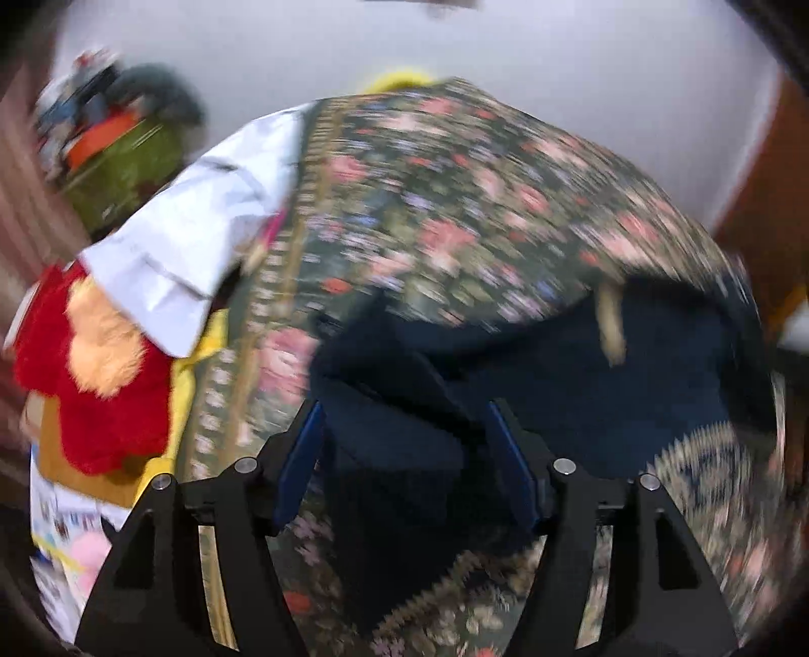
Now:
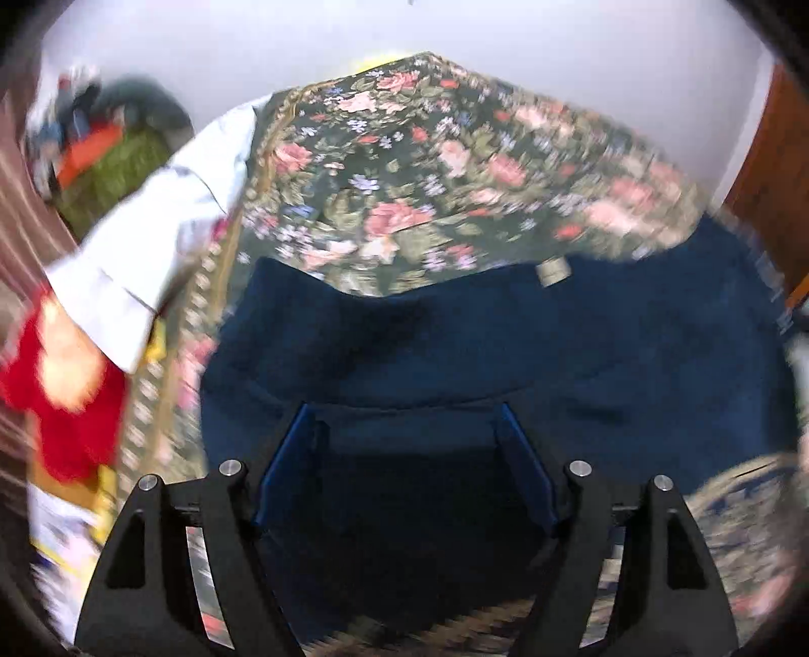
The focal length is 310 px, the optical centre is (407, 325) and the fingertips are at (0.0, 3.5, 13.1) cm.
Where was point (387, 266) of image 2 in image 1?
[454, 279]
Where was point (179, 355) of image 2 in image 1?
[256, 342]
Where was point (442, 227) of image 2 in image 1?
[488, 247]
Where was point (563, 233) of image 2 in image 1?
[587, 261]
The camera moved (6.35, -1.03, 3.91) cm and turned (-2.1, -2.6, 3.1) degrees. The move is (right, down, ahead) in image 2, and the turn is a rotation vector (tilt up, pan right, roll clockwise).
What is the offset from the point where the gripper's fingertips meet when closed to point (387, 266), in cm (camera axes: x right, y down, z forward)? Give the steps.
Match in image 1: (454, 279)
Lens distortion: small
With the camera's turn undone = (454, 279) rotated by (2.1, 2.6, -3.1) degrees = (466, 264)
Parallax in x = 466 - 387 = 79 px
Pixels from centre = 466 - 407 = 59 px
Depth = (focal length · move right - pixels from centre · move ahead) / parallax = (310 · 6.35 - 59 · 3.91) / 79 = (1968.5 - 230.69) / 79 = 1737.81 / 79 = 22.0 cm
Right of the camera = (x - centre x) · depth / focal length = (387 - 407) · 22.0 / 310 = -1.4 cm
Down from the camera = (y - centre y) · depth / focal length = (266 - 325) · 22.0 / 310 = -4.2 cm
From the fingertips = (right, down, depth) - fingertips = (-1.4, -4.2, 22.0) - (0.0, 3.5, 13.1) = (-1.4, -7.7, 8.9) cm
Would the fingertips close on that exact spot? no
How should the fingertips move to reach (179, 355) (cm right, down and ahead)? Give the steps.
Match in image 1: (256, 342)
Lens distortion: too large to triangulate
Depth ≈ 18.2 cm
Right of the camera ≈ -16.8 cm
Down from the camera ≈ 2.2 cm
From the fingertips = (right, down, depth) - fingertips = (-16.8, 2.2, 18.2) - (0.0, 3.5, 13.1) = (-16.8, -1.3, 5.1) cm
Would the fingertips close on that exact spot? no
